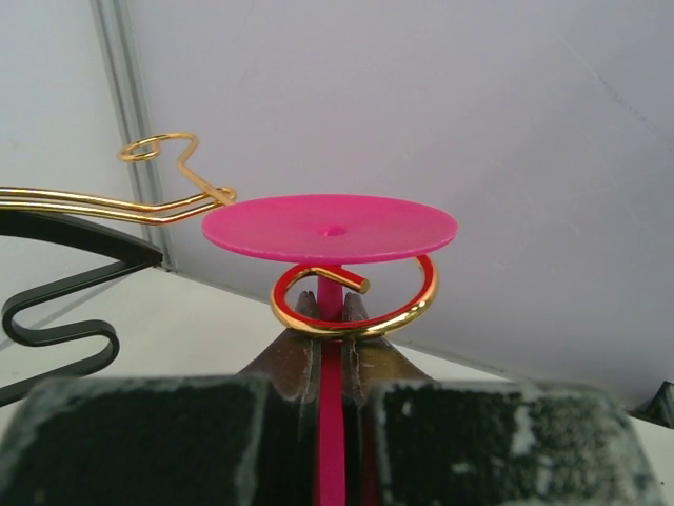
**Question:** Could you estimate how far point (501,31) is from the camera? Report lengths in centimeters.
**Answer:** Estimated at 36.8 cm.

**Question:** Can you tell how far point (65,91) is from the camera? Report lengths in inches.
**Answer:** Close to 19.7 in.

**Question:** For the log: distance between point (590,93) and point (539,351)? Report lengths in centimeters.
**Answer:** They're about 29.0 cm apart.

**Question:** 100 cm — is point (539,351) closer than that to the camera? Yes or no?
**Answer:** Yes.

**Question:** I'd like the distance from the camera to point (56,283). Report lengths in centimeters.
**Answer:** Point (56,283) sits about 16.3 cm away.

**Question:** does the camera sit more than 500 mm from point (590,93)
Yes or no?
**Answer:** No.

